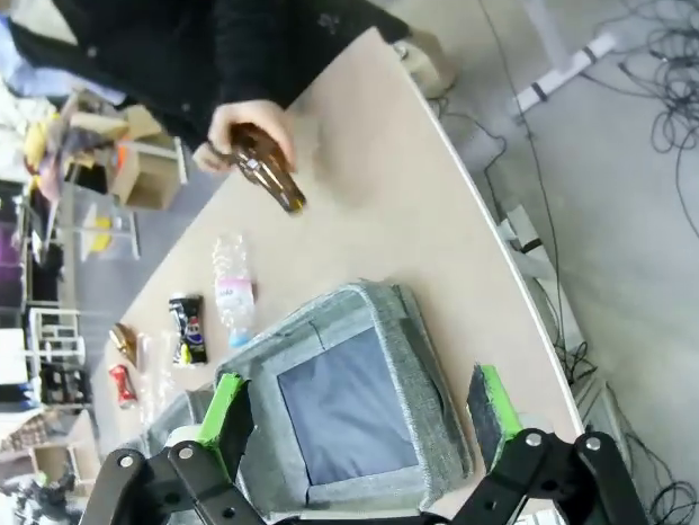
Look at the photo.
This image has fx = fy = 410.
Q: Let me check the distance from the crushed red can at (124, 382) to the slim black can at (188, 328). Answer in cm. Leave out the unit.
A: 46.3
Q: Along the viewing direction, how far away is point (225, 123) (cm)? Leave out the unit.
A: 46.8
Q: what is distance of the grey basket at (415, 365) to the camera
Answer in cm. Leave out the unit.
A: 36.5
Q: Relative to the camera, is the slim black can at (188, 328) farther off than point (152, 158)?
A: no
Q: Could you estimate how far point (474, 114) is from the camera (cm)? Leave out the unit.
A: 128.3
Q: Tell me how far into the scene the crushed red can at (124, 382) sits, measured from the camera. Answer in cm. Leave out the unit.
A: 94.3
